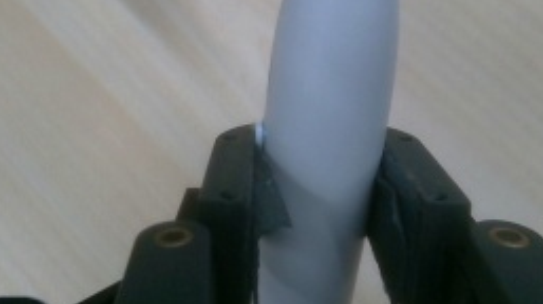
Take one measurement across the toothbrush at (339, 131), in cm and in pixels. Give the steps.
True span ≈ 2.3 cm
Opposite edges: (265, 122), (382, 137)
Apparent span = √((382 − 265)² + (137 − 122)²) = 118 px
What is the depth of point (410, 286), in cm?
7.6
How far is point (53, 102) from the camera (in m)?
0.204
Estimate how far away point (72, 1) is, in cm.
21.3
